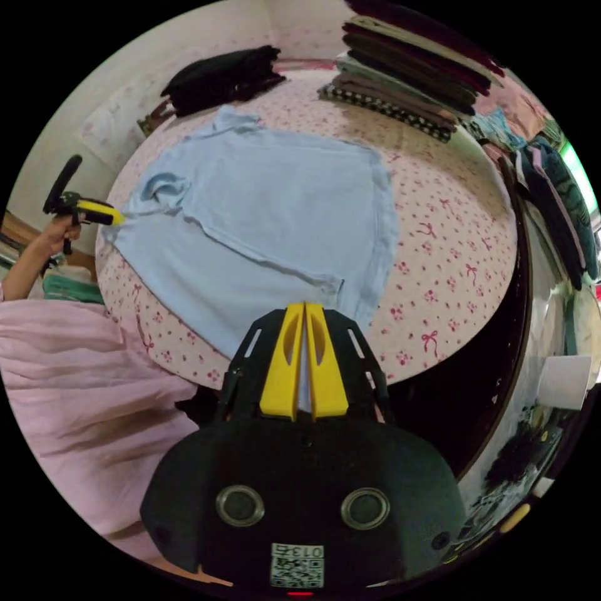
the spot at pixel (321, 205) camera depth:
0.201 m
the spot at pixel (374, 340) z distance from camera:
0.175 m
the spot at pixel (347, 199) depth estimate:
0.200 m
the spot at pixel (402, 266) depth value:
0.185 m
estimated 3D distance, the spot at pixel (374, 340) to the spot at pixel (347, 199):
0.179 m
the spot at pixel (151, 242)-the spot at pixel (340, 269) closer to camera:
The spot at pixel (340, 269)
